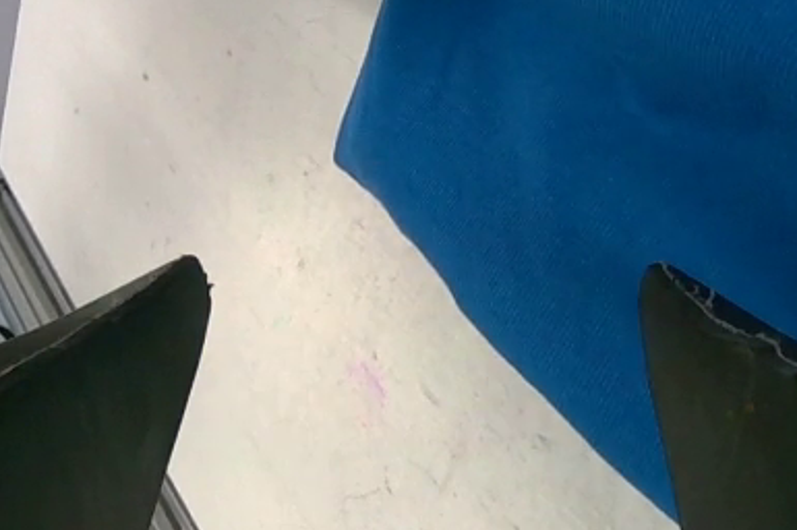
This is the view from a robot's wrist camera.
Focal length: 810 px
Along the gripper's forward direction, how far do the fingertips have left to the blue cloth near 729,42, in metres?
0.060 m

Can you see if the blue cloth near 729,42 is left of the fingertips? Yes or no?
no

